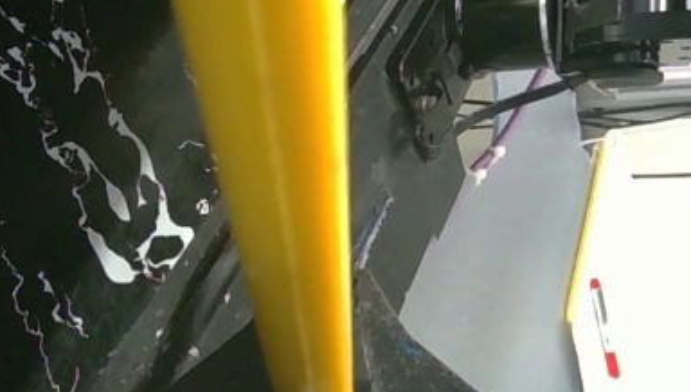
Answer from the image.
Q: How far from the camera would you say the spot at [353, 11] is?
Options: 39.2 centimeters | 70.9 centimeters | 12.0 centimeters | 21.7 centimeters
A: 39.2 centimeters
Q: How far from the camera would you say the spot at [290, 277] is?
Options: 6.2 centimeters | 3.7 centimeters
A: 6.2 centimeters
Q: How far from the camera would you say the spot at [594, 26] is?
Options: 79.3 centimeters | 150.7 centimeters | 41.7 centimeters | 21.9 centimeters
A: 41.7 centimeters
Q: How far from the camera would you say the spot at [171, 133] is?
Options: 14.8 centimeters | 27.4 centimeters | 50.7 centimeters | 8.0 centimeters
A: 27.4 centimeters
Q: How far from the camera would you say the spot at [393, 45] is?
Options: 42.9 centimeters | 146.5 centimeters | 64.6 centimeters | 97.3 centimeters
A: 42.9 centimeters
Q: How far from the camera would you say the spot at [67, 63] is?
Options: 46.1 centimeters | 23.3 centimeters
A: 23.3 centimeters
